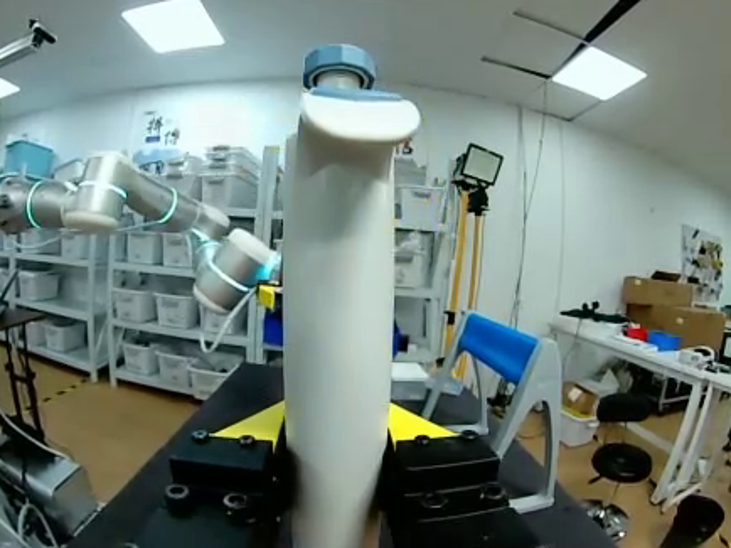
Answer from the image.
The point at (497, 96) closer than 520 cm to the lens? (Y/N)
Y

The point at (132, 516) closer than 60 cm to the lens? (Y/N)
Y

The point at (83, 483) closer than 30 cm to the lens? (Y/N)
N

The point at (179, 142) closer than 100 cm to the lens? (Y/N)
N

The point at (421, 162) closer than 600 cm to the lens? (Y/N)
Y

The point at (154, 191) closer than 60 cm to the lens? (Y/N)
N

